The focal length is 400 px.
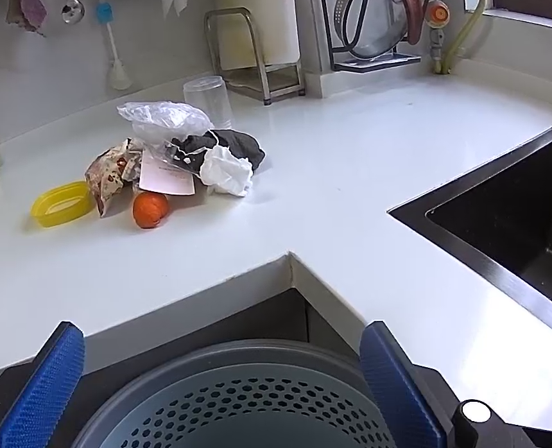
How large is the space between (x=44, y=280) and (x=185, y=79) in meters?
0.588

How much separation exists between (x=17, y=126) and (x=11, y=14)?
238 millimetres

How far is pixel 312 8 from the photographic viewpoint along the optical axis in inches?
22.70

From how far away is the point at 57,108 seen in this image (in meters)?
0.668

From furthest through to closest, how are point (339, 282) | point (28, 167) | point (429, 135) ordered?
point (28, 167), point (429, 135), point (339, 282)

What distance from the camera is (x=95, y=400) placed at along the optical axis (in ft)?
0.934

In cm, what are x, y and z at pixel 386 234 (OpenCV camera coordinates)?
(9.0, 0.8, 31.1)

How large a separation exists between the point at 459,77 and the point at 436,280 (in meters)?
0.606

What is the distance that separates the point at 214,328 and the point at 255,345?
0.036 metres

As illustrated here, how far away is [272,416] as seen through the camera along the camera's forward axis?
0.346m

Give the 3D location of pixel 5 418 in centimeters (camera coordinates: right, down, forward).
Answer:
(-5.5, 4.1, 6.0)

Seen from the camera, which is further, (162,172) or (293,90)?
(293,90)

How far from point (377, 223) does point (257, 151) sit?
15.5cm

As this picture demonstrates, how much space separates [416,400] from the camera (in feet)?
0.258

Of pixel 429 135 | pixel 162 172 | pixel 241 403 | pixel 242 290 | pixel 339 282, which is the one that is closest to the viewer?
pixel 339 282

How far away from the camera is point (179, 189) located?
0.372 metres

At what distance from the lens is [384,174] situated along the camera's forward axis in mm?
394

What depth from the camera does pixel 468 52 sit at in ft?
2.218

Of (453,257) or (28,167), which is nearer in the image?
(453,257)

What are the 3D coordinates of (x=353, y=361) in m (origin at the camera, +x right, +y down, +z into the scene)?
(0.060, 0.102, 0.280)

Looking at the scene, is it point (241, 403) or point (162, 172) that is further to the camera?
point (162, 172)

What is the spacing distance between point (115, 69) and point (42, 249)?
0.479 metres

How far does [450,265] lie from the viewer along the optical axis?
0.886 ft
